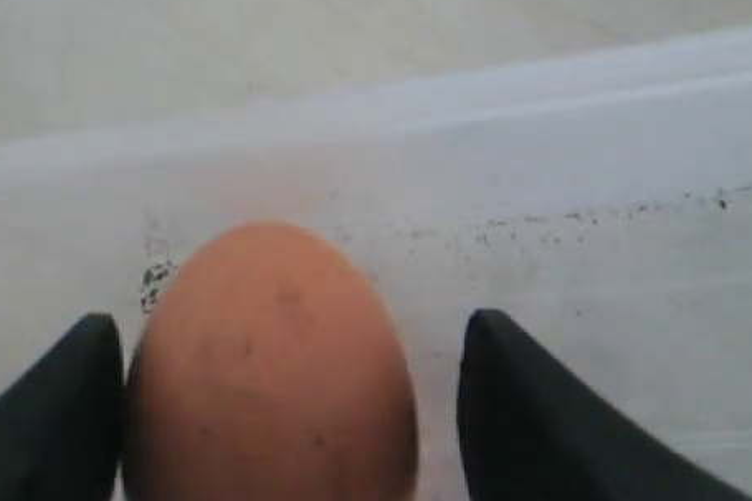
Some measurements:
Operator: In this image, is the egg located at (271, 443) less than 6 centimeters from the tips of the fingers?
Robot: Yes
